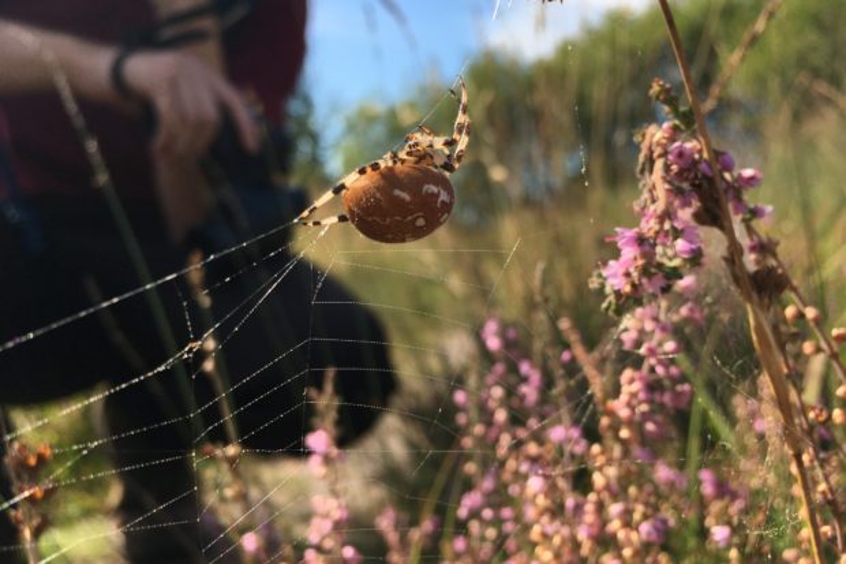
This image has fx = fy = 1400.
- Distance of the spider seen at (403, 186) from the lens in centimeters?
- 19.2 centimetres
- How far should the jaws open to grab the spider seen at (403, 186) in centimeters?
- 1.2 centimetres
